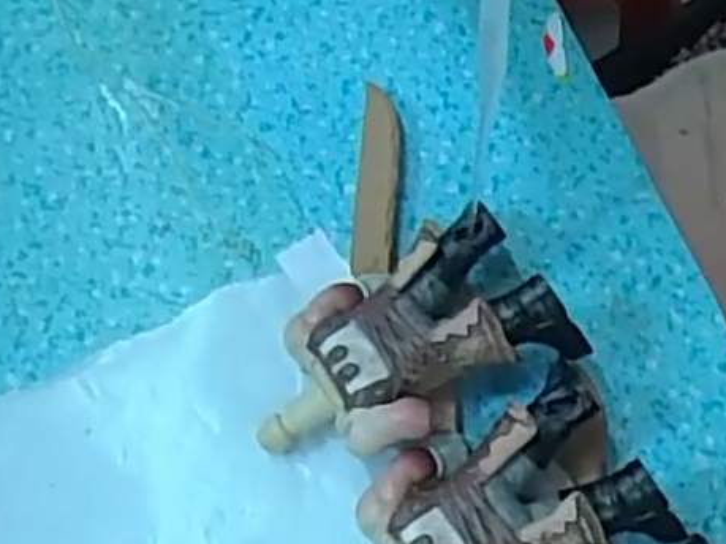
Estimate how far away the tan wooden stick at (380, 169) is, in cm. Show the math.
Opposite edges: (384, 90), (372, 277)
Real span ~ 4.0 cm
Span in pixels = sqrt((384 - 372)**2 + (277 - 90)**2) = 187 px
Focal length ~ 1050 px
Distance = focal length * real span / span in pixels = 1050 * 4.0 / 187 = 22.5 cm
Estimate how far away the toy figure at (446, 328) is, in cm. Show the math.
Opposite edges: (258, 440), (583, 334)
Real span ~ 6.5 cm
Span in pixels = sqrt((583 - 258)**2 + (440 - 334)**2) = 342 px
Distance = focal length * real span / span in pixels = 1050 * 6.5 / 342 = 20.0 cm
